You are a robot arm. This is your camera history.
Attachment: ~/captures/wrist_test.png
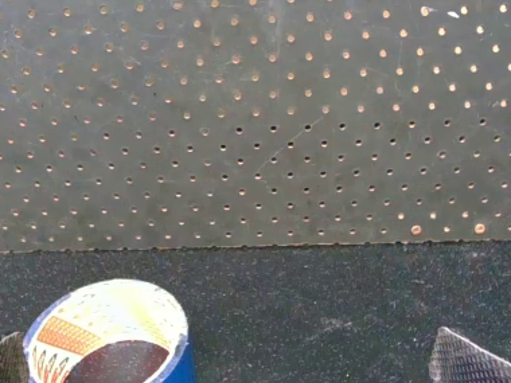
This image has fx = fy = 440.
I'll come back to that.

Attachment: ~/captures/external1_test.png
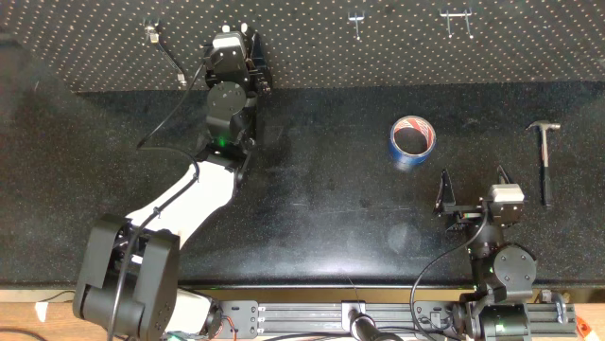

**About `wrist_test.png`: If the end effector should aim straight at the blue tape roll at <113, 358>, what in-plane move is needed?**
In its own frame, the gripper should go toward the blue tape roll at <113, 358> by 7.7 centimeters to the left and 14.9 centimeters down.

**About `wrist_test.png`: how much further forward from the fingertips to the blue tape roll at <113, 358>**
The approach depth from the fingertips to the blue tape roll at <113, 358> is about 12.7 centimeters.

